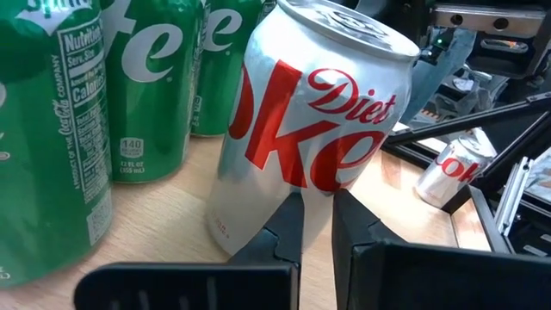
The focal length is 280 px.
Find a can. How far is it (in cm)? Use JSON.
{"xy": [311, 120], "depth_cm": 9.5}
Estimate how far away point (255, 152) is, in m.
0.109
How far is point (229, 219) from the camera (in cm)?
13.3
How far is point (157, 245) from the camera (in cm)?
14.2
